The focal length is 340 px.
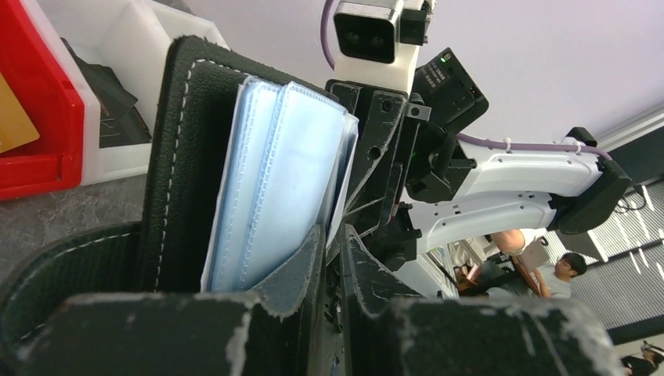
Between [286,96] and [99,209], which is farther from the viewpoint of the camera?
[99,209]

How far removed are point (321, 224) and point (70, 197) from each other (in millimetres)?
262

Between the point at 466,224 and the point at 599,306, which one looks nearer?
the point at 466,224

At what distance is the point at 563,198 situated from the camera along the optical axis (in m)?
0.45

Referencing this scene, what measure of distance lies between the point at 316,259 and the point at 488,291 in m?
3.77

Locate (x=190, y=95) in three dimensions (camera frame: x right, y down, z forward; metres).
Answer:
(-0.044, -0.028, 0.100)

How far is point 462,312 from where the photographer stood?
3.3 centimetres

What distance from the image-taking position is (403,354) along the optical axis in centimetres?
3.1

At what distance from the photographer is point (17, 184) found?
227 millimetres

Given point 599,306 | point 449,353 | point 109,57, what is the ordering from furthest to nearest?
point 599,306, point 109,57, point 449,353

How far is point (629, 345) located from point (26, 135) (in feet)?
15.02

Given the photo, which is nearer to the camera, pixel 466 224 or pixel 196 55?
pixel 196 55

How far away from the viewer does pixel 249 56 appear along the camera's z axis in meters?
0.67

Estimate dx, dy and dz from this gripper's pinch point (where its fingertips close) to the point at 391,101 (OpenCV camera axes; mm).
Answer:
(38, -77, 77)

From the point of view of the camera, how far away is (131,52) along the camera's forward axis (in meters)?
0.36

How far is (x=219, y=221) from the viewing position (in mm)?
105

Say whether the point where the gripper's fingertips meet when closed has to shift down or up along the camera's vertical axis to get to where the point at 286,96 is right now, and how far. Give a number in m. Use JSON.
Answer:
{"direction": "up", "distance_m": 0.047}

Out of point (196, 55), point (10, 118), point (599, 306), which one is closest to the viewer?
point (196, 55)

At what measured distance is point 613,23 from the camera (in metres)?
0.59

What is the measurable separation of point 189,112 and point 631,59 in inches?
32.02

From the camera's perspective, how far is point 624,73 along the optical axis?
24.94 inches

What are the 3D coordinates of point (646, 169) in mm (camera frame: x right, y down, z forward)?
(728, -46, 790)

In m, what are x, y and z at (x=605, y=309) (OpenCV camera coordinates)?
(2.821, 1.263, 3.524)

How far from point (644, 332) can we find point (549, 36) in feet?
13.30

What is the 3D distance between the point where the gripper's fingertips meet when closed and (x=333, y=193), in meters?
0.02

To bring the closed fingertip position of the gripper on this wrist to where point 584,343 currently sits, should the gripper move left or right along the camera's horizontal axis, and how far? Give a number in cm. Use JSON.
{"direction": "right", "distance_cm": 2.5}
